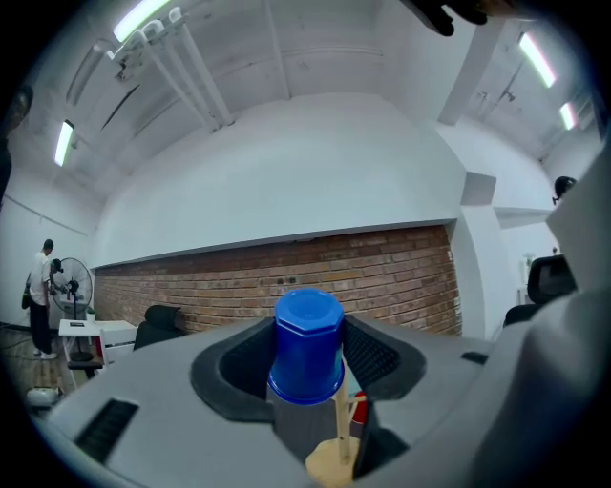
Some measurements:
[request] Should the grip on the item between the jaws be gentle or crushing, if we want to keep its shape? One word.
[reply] Gentle
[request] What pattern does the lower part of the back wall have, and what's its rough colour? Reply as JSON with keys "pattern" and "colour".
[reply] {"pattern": "brick", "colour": "reddish-brown"}
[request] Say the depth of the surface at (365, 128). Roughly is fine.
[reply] 91 centimetres
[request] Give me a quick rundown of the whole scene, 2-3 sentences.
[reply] A gripper with dark pads is holding a blue object in the foreground, with a light wooden-looking piece and something red just behind it. The room has white walls, a brick section, strip lights on the ceiling and dark chairs. A person stands on the left near a large fan.
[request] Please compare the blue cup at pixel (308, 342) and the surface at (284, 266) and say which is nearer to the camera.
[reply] the blue cup at pixel (308, 342)
